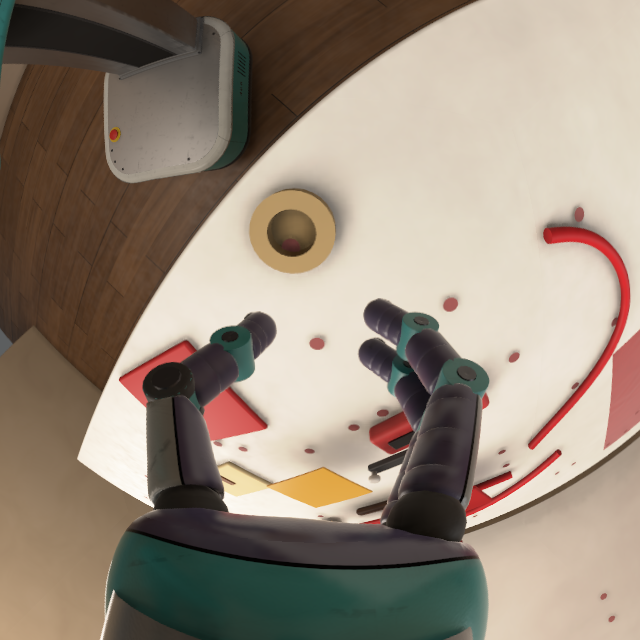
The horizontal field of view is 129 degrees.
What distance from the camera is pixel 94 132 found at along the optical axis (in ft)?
2.345

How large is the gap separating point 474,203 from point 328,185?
126 mm

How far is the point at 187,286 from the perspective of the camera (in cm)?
26.7

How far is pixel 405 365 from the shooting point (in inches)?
4.08

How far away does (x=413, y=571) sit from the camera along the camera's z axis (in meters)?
0.027

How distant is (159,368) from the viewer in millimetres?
80

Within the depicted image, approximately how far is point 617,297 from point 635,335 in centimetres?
13.3

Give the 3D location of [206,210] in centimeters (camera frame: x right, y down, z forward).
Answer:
(-40.9, -39.5, 91.4)

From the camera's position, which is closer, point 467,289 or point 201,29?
point 467,289

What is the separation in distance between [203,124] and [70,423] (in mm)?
1913

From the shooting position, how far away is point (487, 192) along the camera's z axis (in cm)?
19.7

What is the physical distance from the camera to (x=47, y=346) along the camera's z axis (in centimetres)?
135.5

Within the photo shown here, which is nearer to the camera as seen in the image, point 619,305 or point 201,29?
point 619,305

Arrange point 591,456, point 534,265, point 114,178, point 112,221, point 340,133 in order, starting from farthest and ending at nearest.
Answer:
point 112,221, point 114,178, point 591,456, point 534,265, point 340,133

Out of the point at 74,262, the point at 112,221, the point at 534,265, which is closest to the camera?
the point at 534,265

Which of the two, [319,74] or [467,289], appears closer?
[467,289]

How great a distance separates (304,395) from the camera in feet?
1.111

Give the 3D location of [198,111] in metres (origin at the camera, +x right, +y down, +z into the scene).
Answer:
(-0.305, -0.524, 0.532)

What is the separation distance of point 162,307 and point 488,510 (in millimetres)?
941

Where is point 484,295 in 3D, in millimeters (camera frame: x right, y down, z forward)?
(164, -24, 250)

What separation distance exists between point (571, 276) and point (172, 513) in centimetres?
36.9

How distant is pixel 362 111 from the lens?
0.571 feet

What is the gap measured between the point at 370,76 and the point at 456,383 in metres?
0.220
